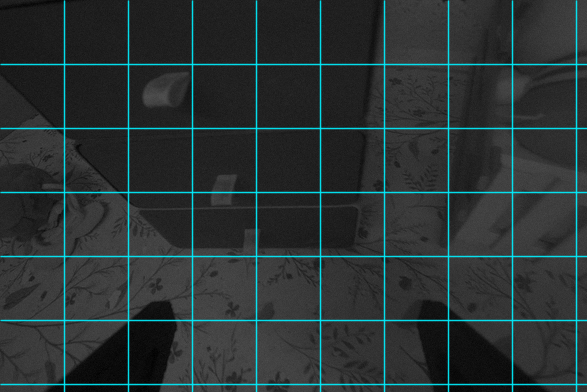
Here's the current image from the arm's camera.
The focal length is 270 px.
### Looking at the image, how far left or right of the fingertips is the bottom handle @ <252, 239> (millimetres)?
left 40 millimeters

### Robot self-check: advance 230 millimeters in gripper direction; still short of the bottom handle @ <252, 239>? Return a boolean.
false

